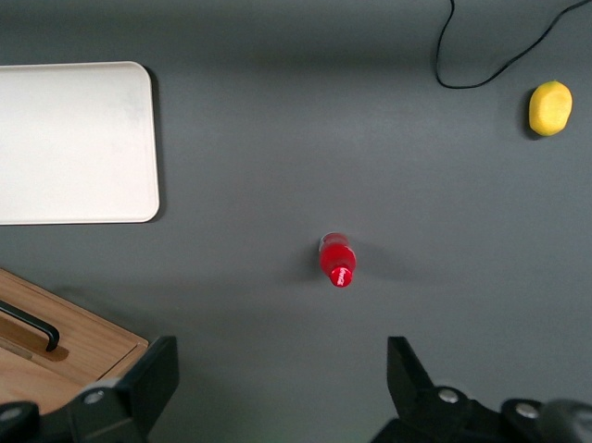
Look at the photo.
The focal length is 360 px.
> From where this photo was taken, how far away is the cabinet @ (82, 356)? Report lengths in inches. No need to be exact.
22
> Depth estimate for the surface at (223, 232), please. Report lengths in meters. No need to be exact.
0.63
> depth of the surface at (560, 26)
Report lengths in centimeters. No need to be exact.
56
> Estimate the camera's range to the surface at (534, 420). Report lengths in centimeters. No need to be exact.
8
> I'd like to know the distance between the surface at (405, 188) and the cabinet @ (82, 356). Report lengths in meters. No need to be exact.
0.59
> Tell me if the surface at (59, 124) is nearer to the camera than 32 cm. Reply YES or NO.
NO
